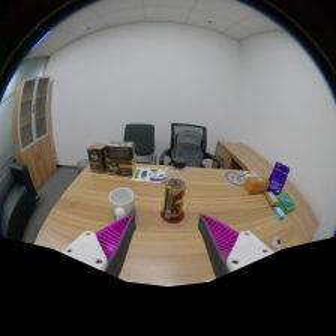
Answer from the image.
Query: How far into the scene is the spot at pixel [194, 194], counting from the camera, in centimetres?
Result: It's about 59.9 cm away.
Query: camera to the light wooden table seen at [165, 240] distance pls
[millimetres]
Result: Approximately 373 mm.
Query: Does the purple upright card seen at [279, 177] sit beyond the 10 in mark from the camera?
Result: Yes
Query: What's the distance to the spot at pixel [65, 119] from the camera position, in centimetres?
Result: It's about 157.1 cm away.
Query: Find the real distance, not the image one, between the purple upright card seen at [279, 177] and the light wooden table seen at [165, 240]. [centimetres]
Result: ~74.2 cm
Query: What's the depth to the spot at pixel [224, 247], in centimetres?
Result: Around 8.3 cm.
